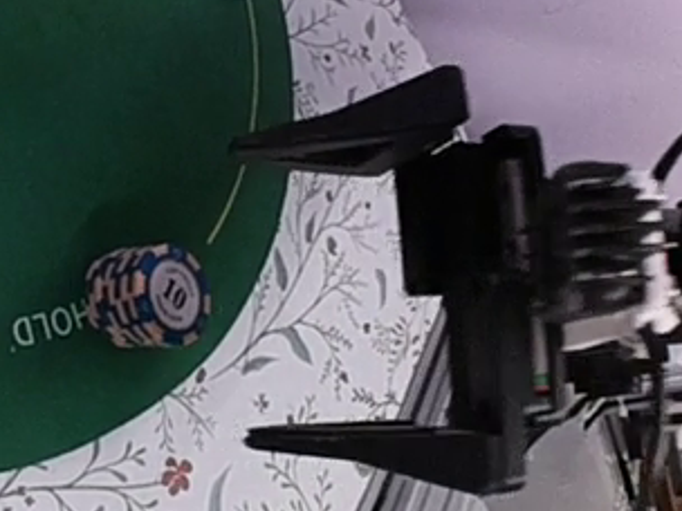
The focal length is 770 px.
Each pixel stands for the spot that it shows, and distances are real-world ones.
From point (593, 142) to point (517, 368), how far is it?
1.855ft

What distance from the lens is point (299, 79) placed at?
1.535ft

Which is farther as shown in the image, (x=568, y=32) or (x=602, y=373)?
(x=568, y=32)

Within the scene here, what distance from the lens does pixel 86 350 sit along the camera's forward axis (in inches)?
11.19

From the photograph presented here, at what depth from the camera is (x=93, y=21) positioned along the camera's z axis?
32.4 cm

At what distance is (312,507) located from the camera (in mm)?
389

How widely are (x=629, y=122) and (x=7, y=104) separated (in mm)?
612

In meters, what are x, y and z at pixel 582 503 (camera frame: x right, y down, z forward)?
(0.277, 0.271, 0.802)

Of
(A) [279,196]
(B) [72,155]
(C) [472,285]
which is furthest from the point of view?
(A) [279,196]

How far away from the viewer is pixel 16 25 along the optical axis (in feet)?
0.934

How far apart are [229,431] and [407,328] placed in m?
0.202

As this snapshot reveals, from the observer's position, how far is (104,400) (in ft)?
0.940

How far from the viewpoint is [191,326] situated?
291 mm

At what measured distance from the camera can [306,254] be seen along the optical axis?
1.418ft

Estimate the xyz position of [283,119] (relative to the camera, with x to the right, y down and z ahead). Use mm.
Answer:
(-32, -79, 439)

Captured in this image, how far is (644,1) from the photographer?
63.7cm

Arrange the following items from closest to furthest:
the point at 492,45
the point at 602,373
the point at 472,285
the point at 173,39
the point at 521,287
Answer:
the point at 521,287
the point at 472,285
the point at 173,39
the point at 602,373
the point at 492,45

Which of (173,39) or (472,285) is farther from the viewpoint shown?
(173,39)

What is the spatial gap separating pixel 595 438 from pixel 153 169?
2.383 ft

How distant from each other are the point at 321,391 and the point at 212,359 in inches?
3.51

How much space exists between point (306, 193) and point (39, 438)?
0.233 m

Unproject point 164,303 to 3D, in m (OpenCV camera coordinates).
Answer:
(-0.066, 0.018, 0.282)

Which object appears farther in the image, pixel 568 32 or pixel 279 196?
pixel 568 32
